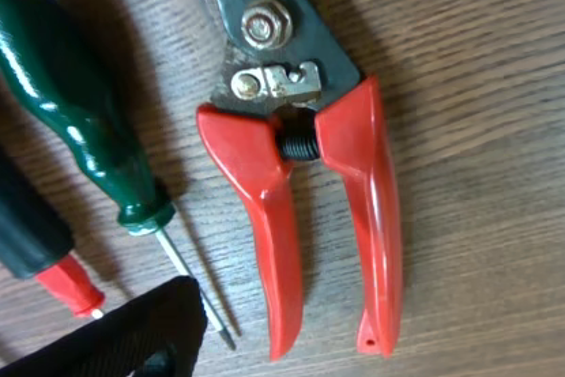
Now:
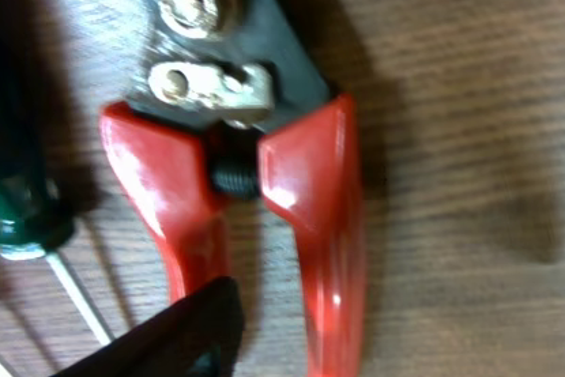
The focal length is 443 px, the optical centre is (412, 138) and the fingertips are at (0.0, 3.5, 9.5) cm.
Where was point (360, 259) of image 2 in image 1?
[395, 198]
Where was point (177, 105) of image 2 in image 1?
[249, 100]
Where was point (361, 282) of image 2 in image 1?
[397, 217]
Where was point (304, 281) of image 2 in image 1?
[356, 219]
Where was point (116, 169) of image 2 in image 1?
[211, 152]
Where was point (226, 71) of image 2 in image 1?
[287, 69]
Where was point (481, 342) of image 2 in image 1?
[493, 257]
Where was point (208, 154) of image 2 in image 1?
[276, 133]
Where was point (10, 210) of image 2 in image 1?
[129, 195]
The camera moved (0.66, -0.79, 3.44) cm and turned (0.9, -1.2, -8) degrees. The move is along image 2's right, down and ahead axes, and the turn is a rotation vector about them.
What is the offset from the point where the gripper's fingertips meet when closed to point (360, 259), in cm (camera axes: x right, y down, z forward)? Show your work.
Same point in image 1: (395, 198)
Lens distortion: small
Corrected for the turn = (395, 198) rotated by (-0.9, 1.2, 8) degrees = (396, 203)
Parallax in y = 203 - 259 = -56 px
Pixels from centre = 203 - 138 = 65 px
Depth = (focal length × move down - pixels from centre × move ahead) / parallax = (443 × (-0.79) - 65 × 3.44) / (-56) = (-349.97 - 223.6) / (-56) = -573.57 / (-56) = 10.2 cm
Right of the camera = (x - centre x) × depth / focal length = (360 - 412) × 10.2 / 443 = -1.2 cm
Down from the camera = (y - centre y) × depth / focal length = (259 - 138) × 10.2 / 443 = 2.8 cm
From the fingertips = (right, down, depth) - fingertips = (-1.2, 2.8, 10.2) - (0.0, 3.5, 9.5) = (-1.2, -0.7, 0.7) cm
Would the fingertips close on that exact spot? maybe
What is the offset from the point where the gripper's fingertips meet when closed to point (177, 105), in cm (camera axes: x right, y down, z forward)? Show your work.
Same point in image 1: (249, 100)
Lens distortion: small
Corrected for the turn = (249, 100) rotated by (-0.9, 1.2, 8) degrees = (266, 86)
Parallax in x = 266 - 177 = 89 px
Pixels from centre = 266 - 412 = -146 px
Depth = (focal length × move right - pixels from centre × move ahead) / parallax = (443 × 0.66 - (-146) × 3.44) / 89 = (292.38 - (-502.24)) / 89 = 794.62 / 89 = 8.9 cm
Right of the camera = (x - centre x) × depth / focal length = (177 - 412) × 8.9 / 443 = -4.7 cm
Down from the camera = (y - centre y) × depth / focal length = (105 - 138) × 8.9 / 443 = -0.7 cm
From the fingertips = (right, down, depth) - fingertips = (-4.7, -0.7, 8.9) - (0.0, 3.5, 9.5) = (-4.7, -4.2, -0.6) cm
Would the fingertips close on that exact spot? no
